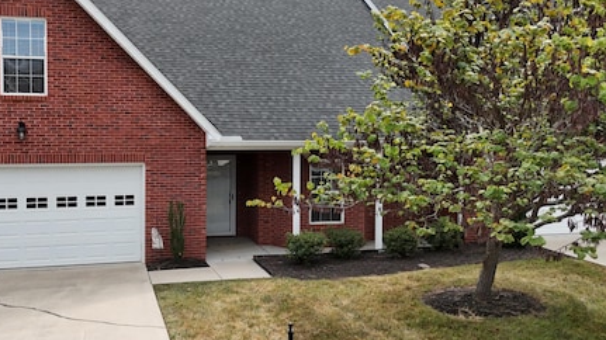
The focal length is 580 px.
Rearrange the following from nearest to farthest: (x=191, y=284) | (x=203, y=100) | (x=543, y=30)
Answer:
1. (x=543, y=30)
2. (x=191, y=284)
3. (x=203, y=100)

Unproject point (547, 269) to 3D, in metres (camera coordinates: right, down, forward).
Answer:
(4.40, 1.78, 11.05)

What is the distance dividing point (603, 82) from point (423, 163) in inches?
98.9

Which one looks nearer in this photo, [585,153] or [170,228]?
[585,153]

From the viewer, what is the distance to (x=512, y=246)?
42.0 ft

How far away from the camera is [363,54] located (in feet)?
48.2

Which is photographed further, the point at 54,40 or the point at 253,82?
the point at 253,82

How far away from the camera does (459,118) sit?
25.7 feet

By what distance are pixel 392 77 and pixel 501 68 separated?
4.87 feet

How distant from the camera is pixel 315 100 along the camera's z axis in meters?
12.9

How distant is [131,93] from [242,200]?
4454 mm

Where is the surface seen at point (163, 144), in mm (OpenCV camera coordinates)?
(-2602, -486, 10717)

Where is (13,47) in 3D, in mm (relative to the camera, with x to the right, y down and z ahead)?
(-5025, -2135, 9696)

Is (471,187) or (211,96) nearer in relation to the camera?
(471,187)

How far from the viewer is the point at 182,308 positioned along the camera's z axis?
8131 millimetres

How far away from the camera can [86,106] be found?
1015cm

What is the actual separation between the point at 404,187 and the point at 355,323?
74.9 inches

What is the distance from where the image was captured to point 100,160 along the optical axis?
407 inches

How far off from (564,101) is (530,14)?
5.11 feet

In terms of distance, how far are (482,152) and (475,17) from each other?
1711 millimetres

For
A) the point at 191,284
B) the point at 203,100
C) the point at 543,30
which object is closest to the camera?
the point at 543,30

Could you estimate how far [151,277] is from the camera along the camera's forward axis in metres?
9.85

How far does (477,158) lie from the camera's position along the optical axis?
7271 millimetres
